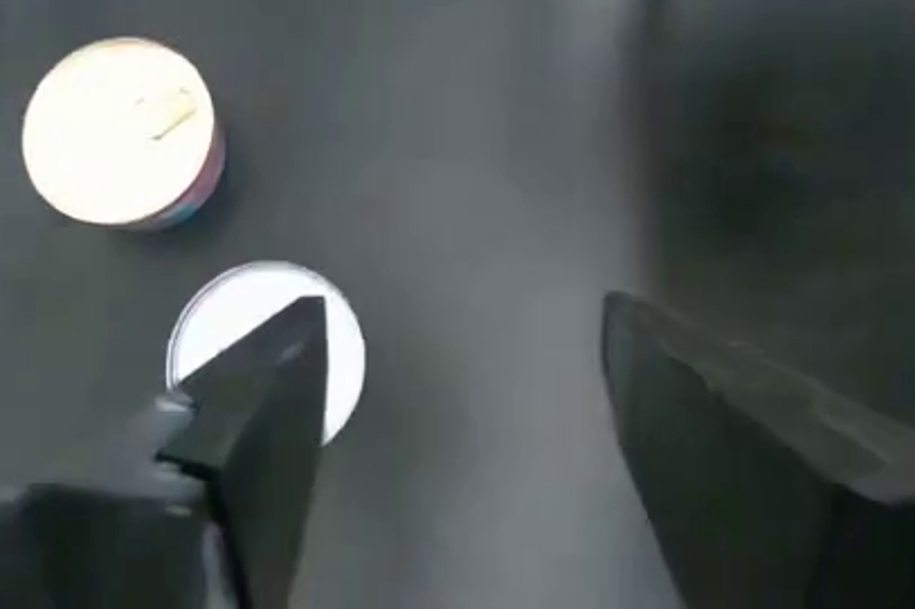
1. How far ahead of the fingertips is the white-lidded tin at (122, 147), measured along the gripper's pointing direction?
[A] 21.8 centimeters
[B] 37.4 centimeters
[A]
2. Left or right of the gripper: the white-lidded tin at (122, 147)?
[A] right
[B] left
[B]
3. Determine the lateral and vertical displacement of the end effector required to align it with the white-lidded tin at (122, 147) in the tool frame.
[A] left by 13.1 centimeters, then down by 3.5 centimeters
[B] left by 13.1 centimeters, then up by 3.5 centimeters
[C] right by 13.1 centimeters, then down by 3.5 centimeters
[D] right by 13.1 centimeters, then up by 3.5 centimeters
[A]
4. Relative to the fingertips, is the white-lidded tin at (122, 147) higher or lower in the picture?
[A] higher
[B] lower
[A]
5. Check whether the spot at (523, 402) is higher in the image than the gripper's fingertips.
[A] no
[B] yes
[A]
